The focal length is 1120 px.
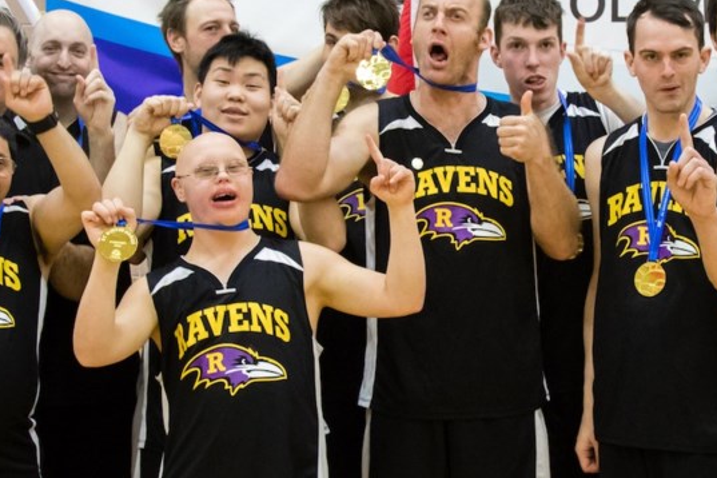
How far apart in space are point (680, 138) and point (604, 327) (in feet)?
2.01

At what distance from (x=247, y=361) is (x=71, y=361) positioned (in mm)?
1050

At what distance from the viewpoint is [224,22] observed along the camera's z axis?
4.20m

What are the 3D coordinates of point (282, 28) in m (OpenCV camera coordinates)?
(-0.40, -1.11, 5.89)

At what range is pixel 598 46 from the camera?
19.1 ft

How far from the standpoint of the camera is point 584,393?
3.72 m

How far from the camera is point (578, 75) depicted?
3.68 m

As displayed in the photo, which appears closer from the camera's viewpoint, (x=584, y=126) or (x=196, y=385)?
(x=196, y=385)

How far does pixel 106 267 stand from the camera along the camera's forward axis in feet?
10.0

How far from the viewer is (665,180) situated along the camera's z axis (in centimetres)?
330

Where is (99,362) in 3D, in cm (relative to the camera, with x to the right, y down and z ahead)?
(-71, 34, 311)

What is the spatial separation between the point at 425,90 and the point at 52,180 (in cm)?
128

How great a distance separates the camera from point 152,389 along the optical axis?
138 inches

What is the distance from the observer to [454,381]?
3432mm

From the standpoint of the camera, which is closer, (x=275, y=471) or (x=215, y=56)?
(x=275, y=471)

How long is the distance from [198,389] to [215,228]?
1.50ft

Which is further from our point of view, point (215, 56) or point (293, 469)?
point (215, 56)

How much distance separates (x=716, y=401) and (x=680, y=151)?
0.75 metres

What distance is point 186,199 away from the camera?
3.28 metres

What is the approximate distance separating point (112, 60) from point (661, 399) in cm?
365

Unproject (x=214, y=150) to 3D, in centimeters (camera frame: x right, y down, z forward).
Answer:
(-41, -25, 320)
